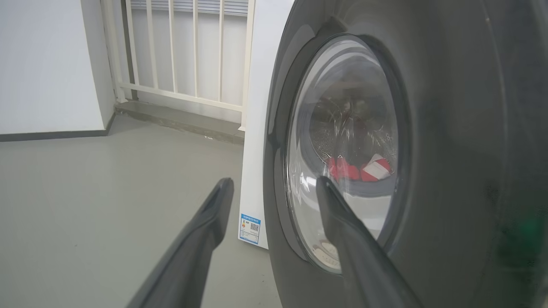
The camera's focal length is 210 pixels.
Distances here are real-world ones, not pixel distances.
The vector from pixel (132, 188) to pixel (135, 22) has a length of 1.20 m.
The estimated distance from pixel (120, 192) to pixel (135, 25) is 1.20 m.
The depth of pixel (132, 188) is 0.94 m.
